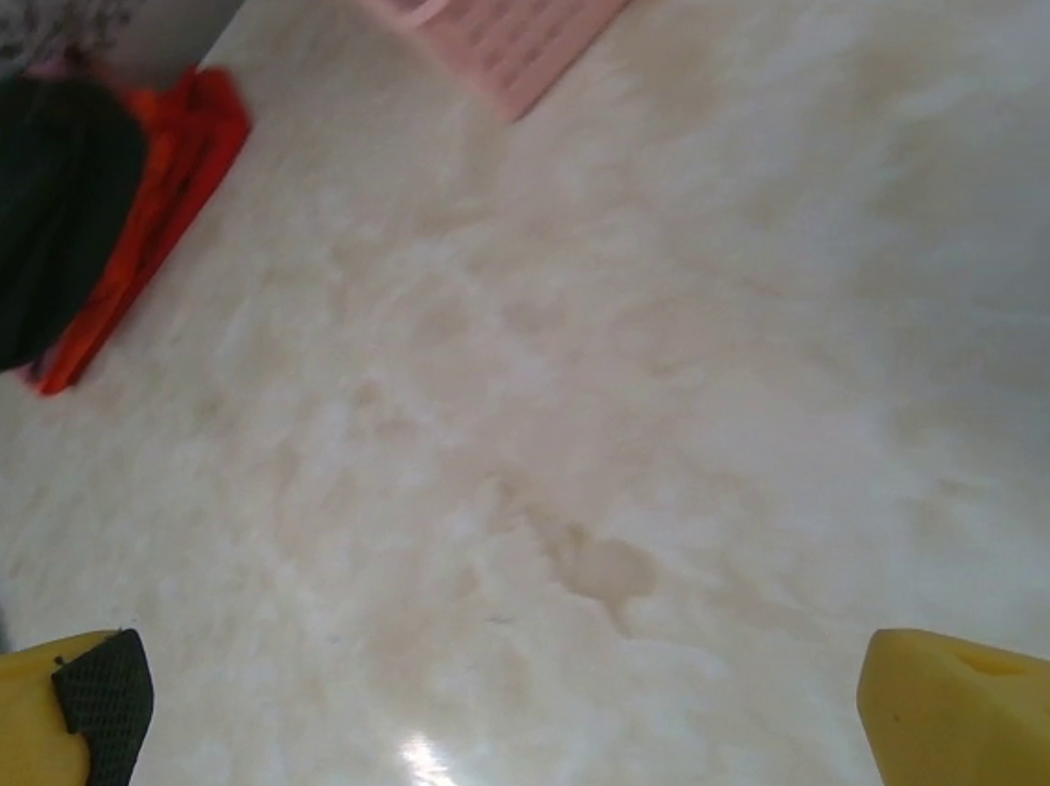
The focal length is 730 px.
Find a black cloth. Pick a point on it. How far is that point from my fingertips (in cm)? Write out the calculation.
Where the fingertips would meet: pixel (505, 667), depth ≈ 9.3 cm
Black cloth: pixel (34, 163), depth ≈ 40.9 cm
Ahead = object depth − fingertip depth = 40.9 − 9.3 = 31.6 cm
Right of the fingertips ≈ -26.6 cm
Down from the fingertips ≈ -16.6 cm
Total distance = √(ahead² + right² + down²) = √(31.6² + (-26.6)² + (-16.6)²) = 44.5 cm
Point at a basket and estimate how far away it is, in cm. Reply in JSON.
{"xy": [506, 11], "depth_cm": 30.5}
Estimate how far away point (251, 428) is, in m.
0.382
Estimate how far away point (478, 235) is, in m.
0.346
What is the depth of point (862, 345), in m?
0.240
